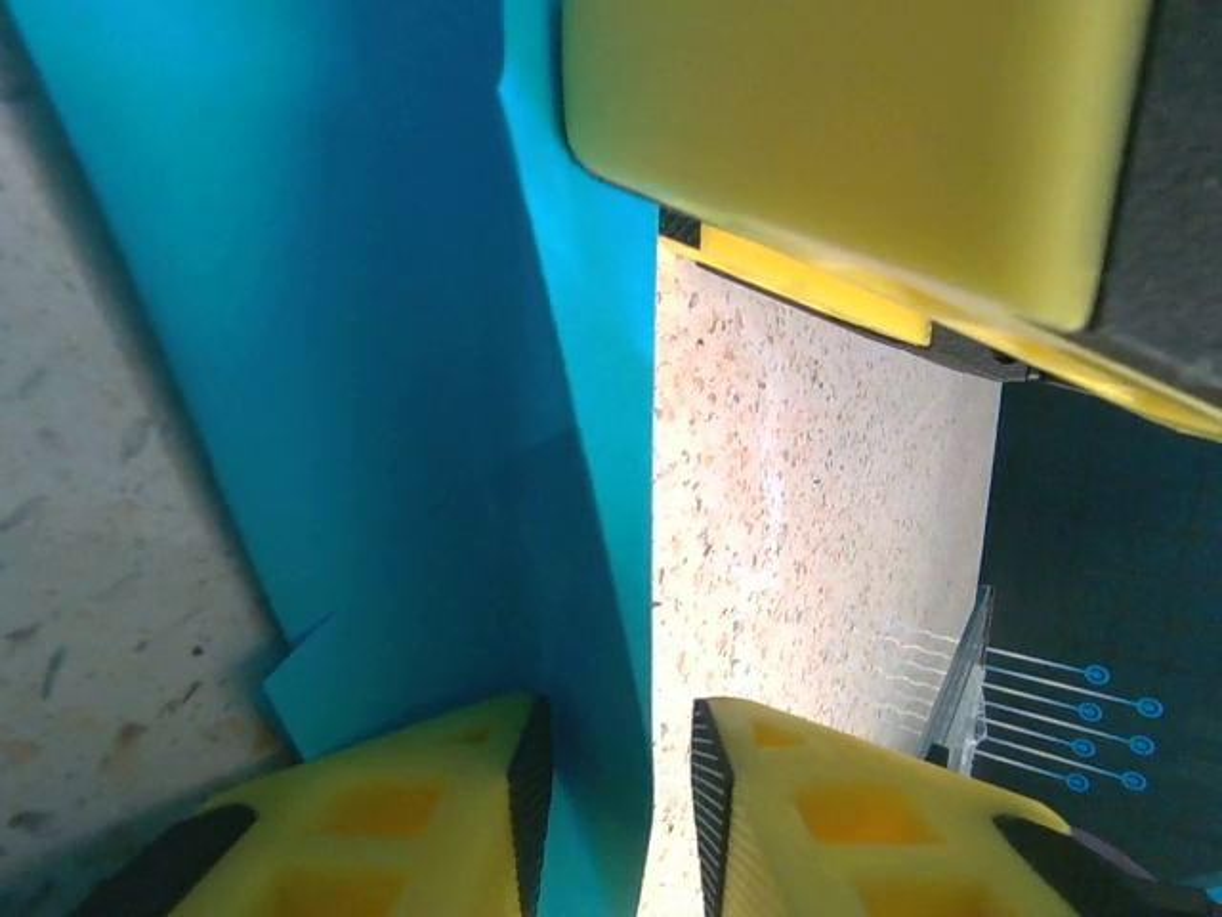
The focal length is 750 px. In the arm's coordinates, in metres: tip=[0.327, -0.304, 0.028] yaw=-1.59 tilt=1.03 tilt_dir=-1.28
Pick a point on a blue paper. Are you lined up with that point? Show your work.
Blue paper: pixel (319, 323)
Going straight down, the gripper lands at: (507, 689)
Error right in the image ≈ -0.030 m
Error up in the image ≈ 0.051 m
Image right, in the arm's axes = (cos(yaw), sin(yaw)) = (cos(-1.59), sin(-1.59)) = (-0.019, -1.000)
Image up, in the arm's axes = (-sin(yaw), cos(yaw)) = (1.000, -0.019)
Move = error right * image right + error up * image up = -0.030 * (-0.019, -1.000) + 0.051 * (1.000, -0.019) = (0.052, 0.029) m
New position = tip + move = (0.327, -0.304) + (0.052, 0.029) = (0.379, -0.275) m
Length of the move = sqrt(0.052^2 + 0.029^2) = 0.060 m
Lined up (within 0.02 m)? 0.060 >= 0.02, so no
